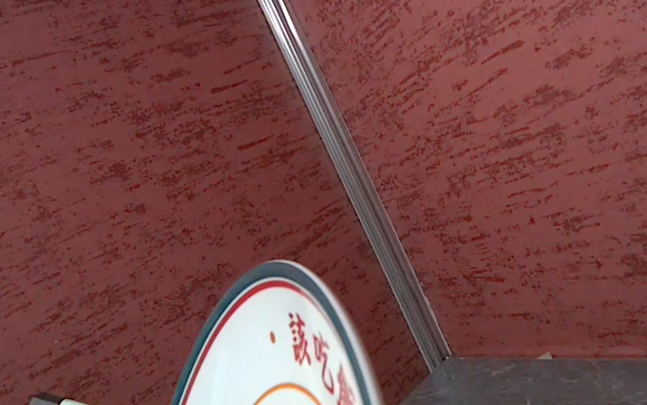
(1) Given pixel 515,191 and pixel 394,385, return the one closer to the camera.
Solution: Pixel 515,191.
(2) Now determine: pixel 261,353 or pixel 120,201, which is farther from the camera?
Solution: Pixel 120,201.
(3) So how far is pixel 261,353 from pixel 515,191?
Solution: 60.9 centimetres.
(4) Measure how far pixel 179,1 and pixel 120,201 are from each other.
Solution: 29.8 centimetres.
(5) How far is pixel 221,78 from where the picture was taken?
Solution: 88.6 centimetres.
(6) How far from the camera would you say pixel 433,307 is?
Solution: 95.0 centimetres.
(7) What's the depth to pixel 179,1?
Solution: 87.9 centimetres.
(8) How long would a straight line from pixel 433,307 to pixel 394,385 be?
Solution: 14.0 centimetres.
